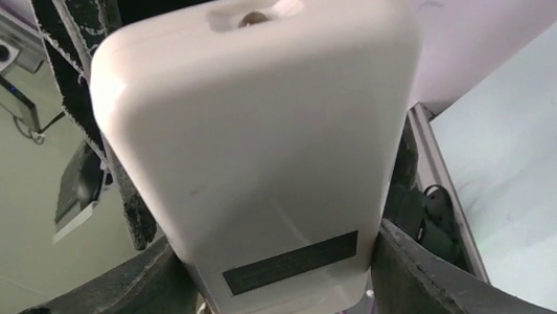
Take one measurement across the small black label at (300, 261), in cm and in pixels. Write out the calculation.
Physical size ≈ 3.7 cm
Opposite edges: (228, 284), (357, 244)
Size in the image = √((357 − 228)² + (284 − 244)²) = 135 px
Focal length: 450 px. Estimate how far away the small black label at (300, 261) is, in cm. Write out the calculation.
Distance from the camera = focal length × physical size / size in the image = 450 × 3.7 / 135 = 12.3 cm
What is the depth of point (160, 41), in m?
0.070
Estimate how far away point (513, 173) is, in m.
0.530
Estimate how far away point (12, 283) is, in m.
1.376
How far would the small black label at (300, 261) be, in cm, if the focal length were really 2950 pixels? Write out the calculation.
Distance from the camera = focal length × physical size / size in the image = 2950 × 3.7 / 135 = 80.9 cm
